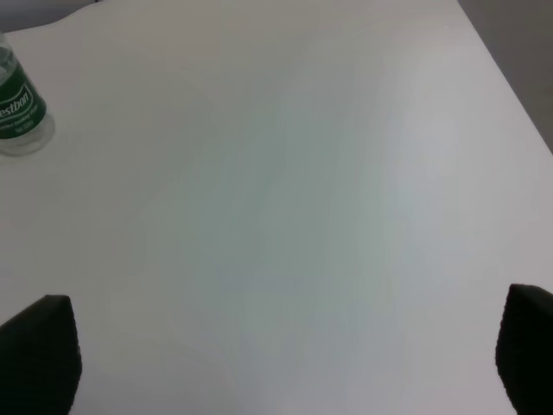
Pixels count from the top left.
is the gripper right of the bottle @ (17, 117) Yes
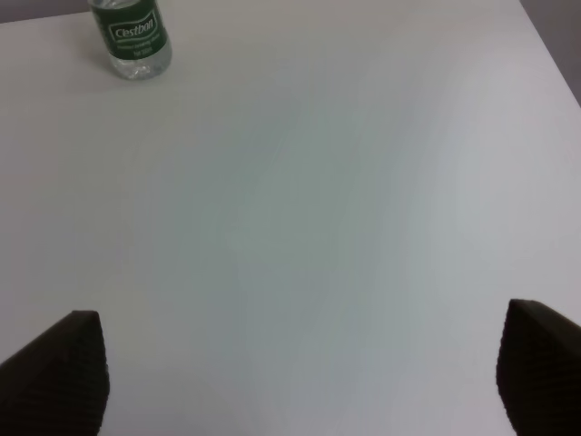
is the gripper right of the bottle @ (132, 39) Yes
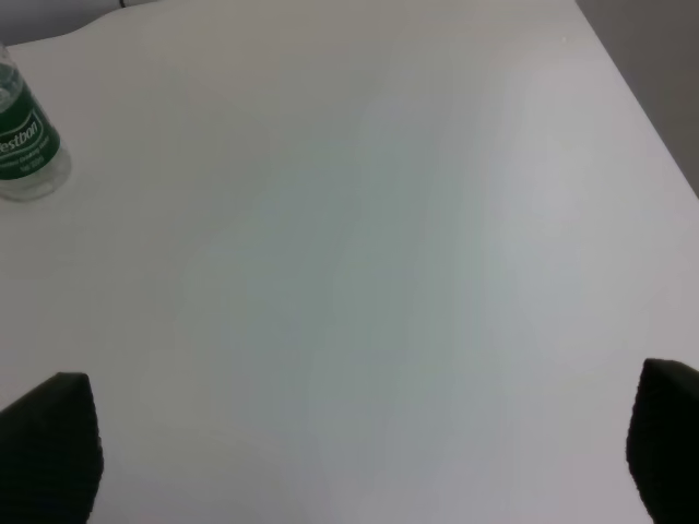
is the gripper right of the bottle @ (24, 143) Yes
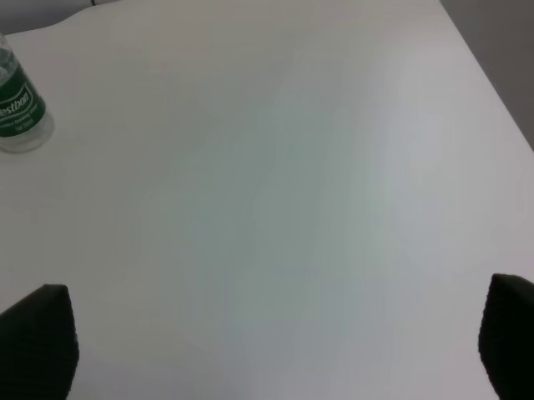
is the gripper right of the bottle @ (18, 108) Yes
